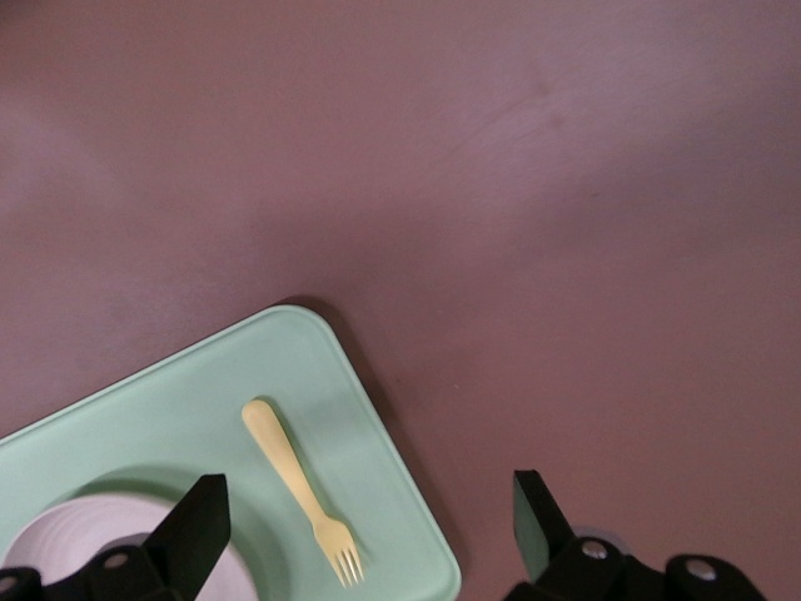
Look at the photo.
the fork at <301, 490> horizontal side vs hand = left
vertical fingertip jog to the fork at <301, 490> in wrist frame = down by 101 millimeters
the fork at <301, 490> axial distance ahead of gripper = 184 millimeters
